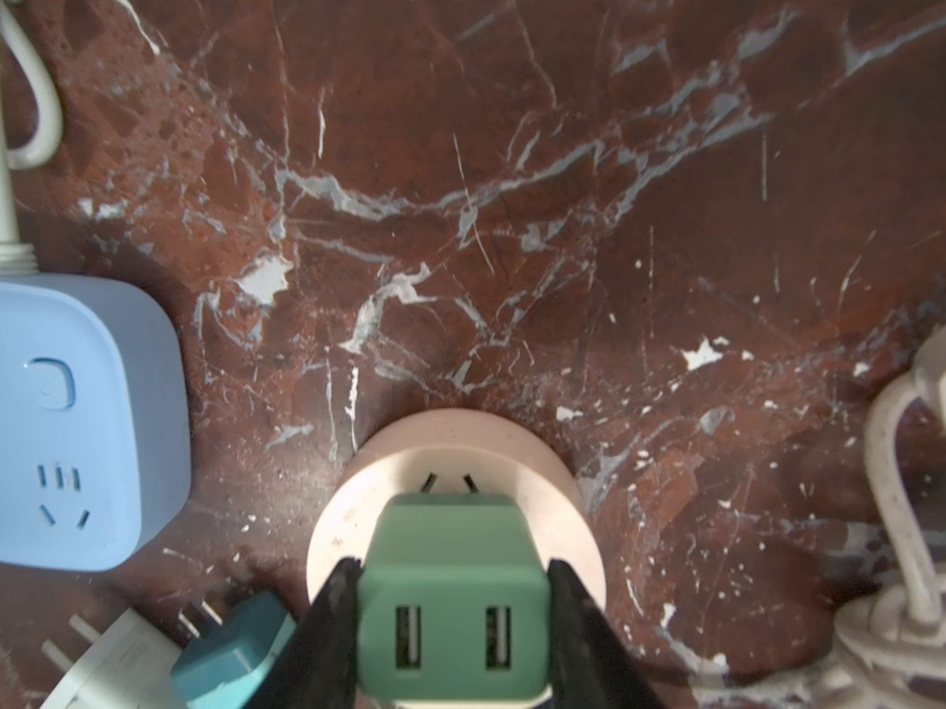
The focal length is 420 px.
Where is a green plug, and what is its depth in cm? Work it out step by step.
Location: (452, 583)
Opposite edges: (358, 597), (549, 597)
Size in pixels = 549 - 358 = 191 px
Real size ≈ 3.8 cm
Depth = focal length · real size / size in pixels = 420 · 3.8 / 191 = 8.4 cm
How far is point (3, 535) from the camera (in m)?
0.152
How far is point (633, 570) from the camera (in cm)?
16.6
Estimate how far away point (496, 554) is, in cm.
9.0
